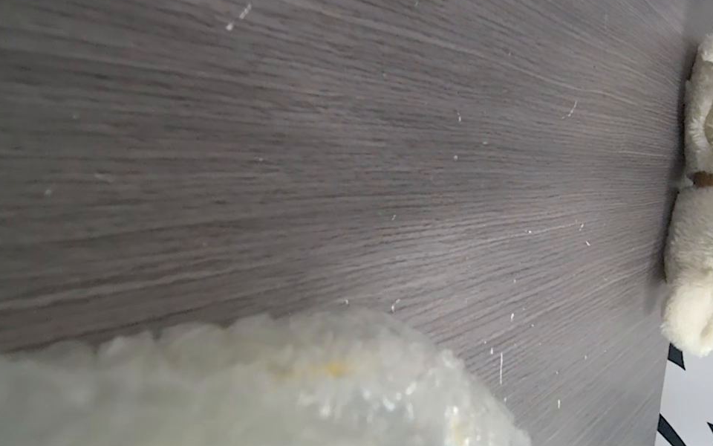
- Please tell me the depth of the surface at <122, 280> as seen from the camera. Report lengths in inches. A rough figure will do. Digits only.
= 4
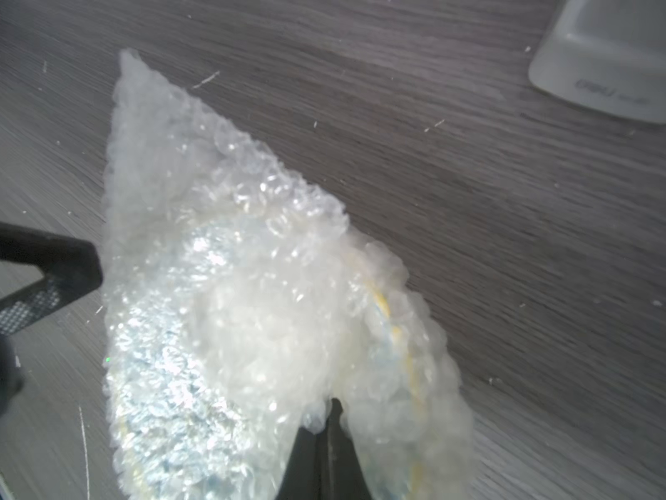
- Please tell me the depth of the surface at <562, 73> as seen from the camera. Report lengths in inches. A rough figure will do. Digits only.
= 4
